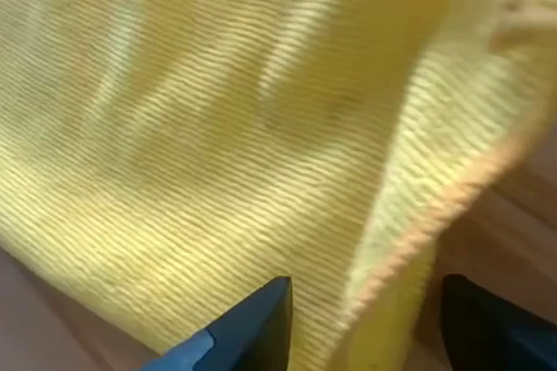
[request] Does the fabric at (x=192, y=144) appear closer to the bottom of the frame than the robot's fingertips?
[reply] no
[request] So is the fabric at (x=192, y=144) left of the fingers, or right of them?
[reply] left
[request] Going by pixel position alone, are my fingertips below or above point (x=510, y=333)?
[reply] above
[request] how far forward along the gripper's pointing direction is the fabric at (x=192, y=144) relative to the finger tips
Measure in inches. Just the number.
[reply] 1.2
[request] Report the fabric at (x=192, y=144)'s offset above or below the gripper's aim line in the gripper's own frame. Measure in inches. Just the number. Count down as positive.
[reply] -1.3
